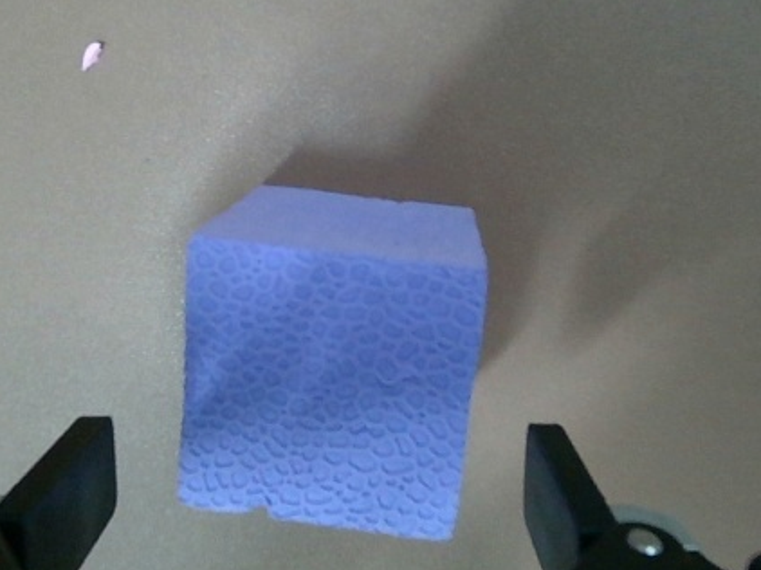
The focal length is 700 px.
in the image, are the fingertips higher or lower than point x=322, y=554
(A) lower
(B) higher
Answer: B
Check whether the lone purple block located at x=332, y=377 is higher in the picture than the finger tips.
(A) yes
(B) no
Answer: A
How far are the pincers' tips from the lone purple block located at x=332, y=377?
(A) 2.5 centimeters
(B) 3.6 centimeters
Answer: B
